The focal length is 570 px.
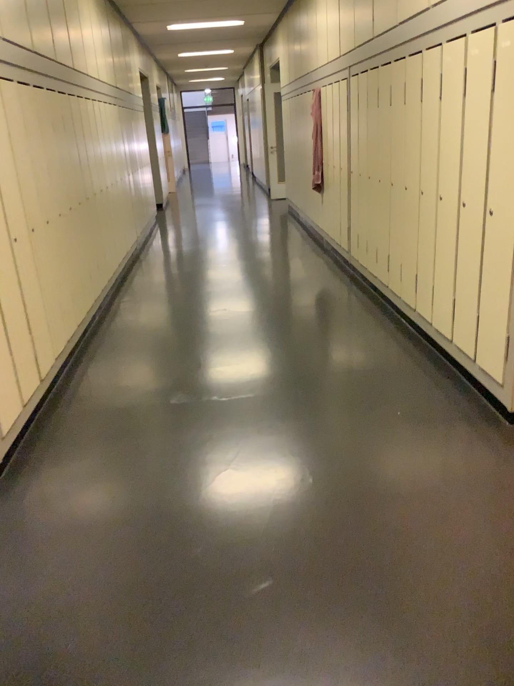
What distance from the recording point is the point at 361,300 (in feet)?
15.4

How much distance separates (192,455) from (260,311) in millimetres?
2093

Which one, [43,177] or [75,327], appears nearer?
[43,177]

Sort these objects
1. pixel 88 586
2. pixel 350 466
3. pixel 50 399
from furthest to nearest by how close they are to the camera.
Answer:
pixel 50 399 → pixel 350 466 → pixel 88 586

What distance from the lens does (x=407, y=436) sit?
2.71 metres

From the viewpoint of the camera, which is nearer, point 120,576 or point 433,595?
point 433,595

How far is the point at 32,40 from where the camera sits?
370 centimetres

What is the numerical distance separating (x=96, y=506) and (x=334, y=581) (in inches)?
41.1

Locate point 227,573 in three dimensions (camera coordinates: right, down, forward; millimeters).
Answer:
(-97, 818, 1973)

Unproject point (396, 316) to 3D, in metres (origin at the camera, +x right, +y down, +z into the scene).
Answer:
(1.05, -0.14, 4.27)

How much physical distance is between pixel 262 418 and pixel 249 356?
0.84 meters

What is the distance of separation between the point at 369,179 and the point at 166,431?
2740 millimetres

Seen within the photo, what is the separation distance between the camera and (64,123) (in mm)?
4219

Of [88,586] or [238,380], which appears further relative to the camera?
[238,380]

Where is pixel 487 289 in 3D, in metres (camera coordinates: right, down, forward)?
(1.12, -0.22, 2.77)

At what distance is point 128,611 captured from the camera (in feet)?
6.05

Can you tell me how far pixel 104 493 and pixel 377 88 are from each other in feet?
11.1

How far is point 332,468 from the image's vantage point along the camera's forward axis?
252 centimetres

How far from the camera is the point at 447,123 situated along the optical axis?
9.94ft

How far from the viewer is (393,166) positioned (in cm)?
398

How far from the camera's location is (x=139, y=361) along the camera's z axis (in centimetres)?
383

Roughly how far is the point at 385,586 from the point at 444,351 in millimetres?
1962

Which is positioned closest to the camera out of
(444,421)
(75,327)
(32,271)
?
(444,421)
